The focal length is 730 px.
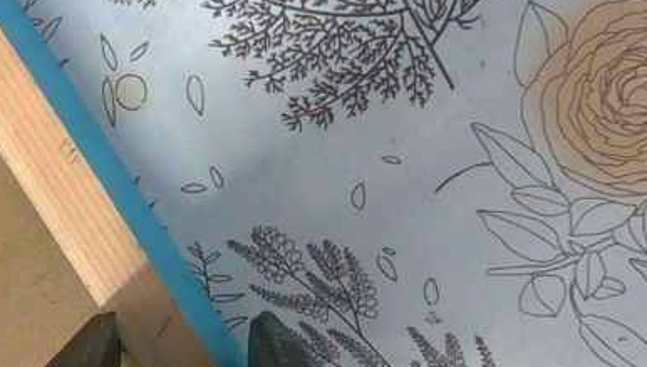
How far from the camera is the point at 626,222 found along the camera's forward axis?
154 millimetres

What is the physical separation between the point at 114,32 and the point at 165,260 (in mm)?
50

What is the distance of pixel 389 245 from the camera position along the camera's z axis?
0.155 metres

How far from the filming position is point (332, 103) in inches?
6.01

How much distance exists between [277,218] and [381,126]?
2.8 centimetres

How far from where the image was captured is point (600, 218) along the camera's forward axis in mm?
154

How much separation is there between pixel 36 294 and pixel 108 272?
2.4 cm

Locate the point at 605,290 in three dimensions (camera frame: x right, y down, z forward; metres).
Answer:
(0.055, 0.022, 0.156)

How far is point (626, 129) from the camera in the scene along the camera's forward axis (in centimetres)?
15.3

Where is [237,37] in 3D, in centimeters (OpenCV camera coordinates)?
(-1.8, -3.0, 15.1)

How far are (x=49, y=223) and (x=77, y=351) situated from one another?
0.035 metres

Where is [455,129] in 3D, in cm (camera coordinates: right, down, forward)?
(2.5, -1.0, 15.3)

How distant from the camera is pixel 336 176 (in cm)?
15.4

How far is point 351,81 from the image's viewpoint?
15.2cm

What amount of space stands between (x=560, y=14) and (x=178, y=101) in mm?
76

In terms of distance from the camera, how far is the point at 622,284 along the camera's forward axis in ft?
0.510

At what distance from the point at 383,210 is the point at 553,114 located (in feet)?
0.122

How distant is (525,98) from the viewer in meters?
0.152
